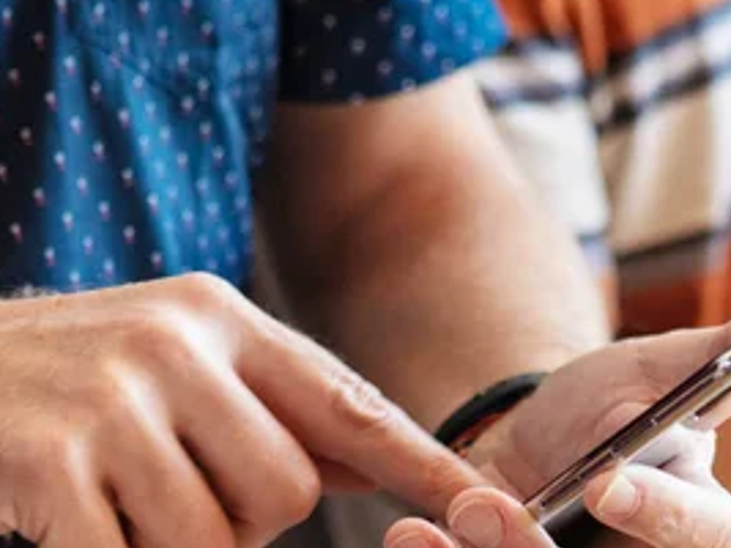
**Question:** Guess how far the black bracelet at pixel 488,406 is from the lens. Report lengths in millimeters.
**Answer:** The camera is 759 mm from the black bracelet at pixel 488,406.

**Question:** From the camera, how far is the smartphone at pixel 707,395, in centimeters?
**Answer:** Around 65.3 cm.

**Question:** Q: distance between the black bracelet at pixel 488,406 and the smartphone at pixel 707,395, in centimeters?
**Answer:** That's roughly 11.8 cm.

